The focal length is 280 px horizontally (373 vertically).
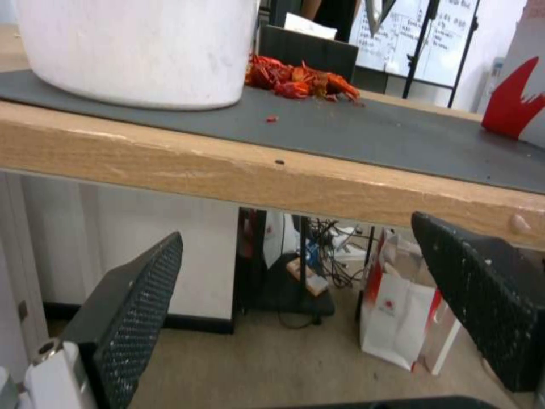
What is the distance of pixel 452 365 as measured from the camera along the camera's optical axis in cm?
115.4

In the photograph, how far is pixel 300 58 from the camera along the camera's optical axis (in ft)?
2.051

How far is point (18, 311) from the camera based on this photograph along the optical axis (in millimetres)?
807

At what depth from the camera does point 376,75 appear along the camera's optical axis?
255.8 centimetres

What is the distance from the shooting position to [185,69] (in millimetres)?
205

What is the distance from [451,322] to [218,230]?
89.7 centimetres

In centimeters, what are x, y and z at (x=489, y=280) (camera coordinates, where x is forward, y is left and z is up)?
(7.7, -6.2, -1.6)

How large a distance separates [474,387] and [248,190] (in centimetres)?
136.3

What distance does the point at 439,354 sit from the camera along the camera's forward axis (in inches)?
42.03

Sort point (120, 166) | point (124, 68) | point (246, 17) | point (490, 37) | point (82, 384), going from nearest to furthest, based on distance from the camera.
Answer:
point (82, 384), point (120, 166), point (124, 68), point (246, 17), point (490, 37)

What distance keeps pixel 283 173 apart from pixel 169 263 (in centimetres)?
8.5

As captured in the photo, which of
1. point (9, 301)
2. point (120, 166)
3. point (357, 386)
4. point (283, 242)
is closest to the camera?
point (120, 166)

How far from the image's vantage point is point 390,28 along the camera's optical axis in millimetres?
2370

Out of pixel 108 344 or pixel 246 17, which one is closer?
pixel 108 344

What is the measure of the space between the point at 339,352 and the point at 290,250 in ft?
1.444

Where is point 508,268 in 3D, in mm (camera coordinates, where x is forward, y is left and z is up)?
(78, -68, -14)

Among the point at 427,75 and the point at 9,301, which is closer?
the point at 9,301

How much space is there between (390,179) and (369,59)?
8.435 feet

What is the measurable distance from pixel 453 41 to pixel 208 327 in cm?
276.7

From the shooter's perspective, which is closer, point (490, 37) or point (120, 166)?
point (120, 166)

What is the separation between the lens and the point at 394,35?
94.05 inches

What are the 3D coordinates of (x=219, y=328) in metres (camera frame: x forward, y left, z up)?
(1.084, 0.209, -0.364)

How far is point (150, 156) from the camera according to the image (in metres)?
0.157
